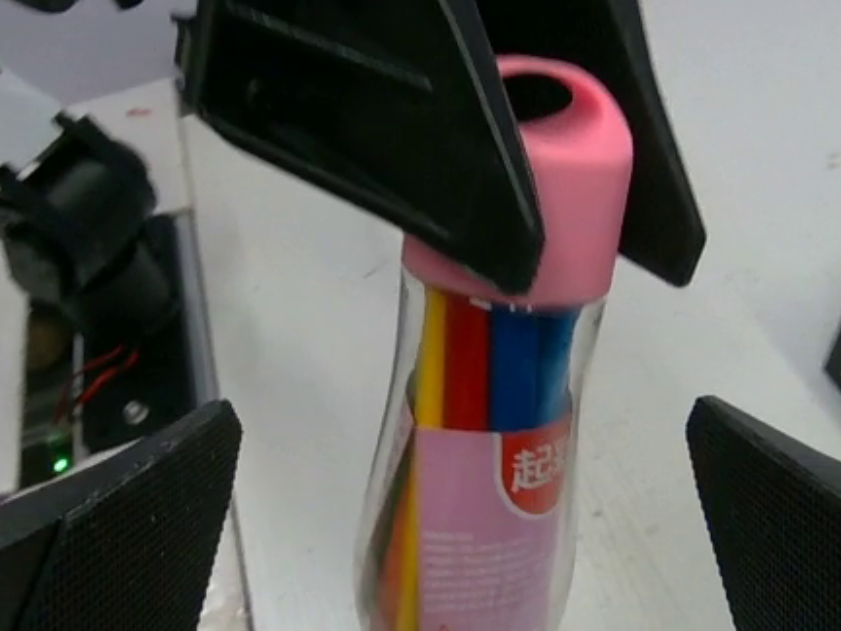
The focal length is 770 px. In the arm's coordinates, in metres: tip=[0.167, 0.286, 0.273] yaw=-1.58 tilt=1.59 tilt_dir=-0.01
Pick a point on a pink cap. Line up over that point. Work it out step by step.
Pink cap: at (579, 148)
Spot straight below the gripper: (463, 400)
Error right in the image ~ 0.025 m
Error up in the image ~ 0.023 m
Image right, in the arm's axes = (cos(yaw), sin(yaw)) = (cos(-1.58), sin(-1.58)) = (-0.009, -1.000)
Image up, in the arm's axes = (-sin(yaw), cos(yaw)) = (1.000, -0.009)
Move = error right * image right + error up * image up = 0.025 * (-0.009, -1.000) + 0.023 * (1.000, -0.009) = (0.023, -0.025) m
New position = tip + move = (0.167, 0.286) + (0.023, -0.025) = (0.190, 0.261) m
Distance to move = sqrt(0.023**2 + (-0.025)**2) = 0.034 m
Already lined up (within 0.02 m)? 0.034 >= 0.02, so no
